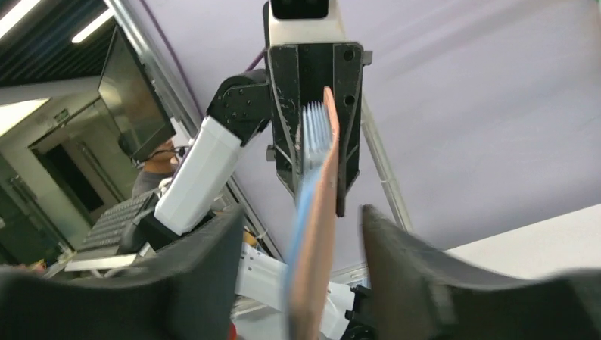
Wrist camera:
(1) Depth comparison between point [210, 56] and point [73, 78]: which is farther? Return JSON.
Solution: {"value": "point [73, 78]"}
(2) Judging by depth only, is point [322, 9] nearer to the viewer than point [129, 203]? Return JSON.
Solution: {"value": true}
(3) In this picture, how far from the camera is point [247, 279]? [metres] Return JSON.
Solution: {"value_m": 0.452}
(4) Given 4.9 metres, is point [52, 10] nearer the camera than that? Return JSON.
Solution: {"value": true}
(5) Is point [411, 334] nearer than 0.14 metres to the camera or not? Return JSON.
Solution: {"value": true}
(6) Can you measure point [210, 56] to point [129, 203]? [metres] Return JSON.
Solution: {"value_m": 0.388}
